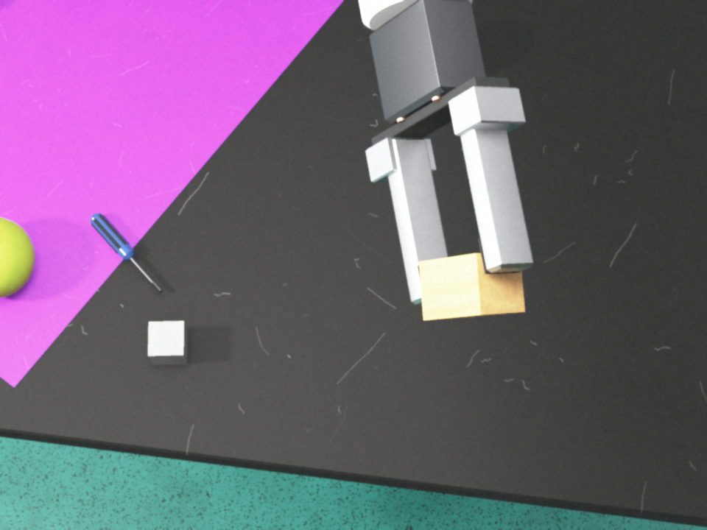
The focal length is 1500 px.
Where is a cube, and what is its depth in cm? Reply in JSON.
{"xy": [168, 342], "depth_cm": 115.0}
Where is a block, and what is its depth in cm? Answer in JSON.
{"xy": [468, 289], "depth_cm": 78.7}
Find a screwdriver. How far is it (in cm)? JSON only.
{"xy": [118, 243], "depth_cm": 119.1}
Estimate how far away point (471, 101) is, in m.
0.779
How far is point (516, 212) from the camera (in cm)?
78.5
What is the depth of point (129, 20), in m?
1.267
